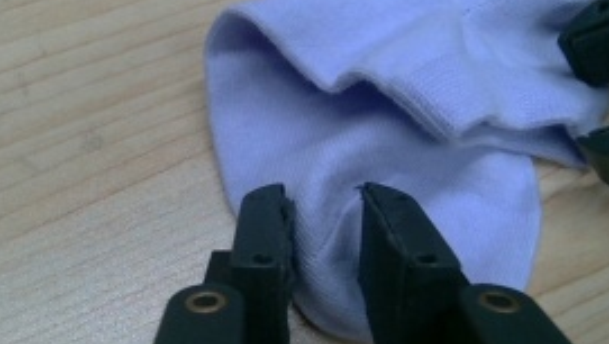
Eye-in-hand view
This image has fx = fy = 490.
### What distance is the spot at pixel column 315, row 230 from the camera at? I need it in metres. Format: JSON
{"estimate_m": 0.090}

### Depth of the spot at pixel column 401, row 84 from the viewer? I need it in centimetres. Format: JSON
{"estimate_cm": 10.1}

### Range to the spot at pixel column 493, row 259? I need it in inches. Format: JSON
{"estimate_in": 4.0}

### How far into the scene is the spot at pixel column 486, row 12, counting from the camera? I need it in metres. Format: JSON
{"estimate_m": 0.137}

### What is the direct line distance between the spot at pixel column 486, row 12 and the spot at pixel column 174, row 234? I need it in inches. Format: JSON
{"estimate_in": 4.0}

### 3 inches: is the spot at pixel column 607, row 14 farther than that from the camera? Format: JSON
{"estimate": true}

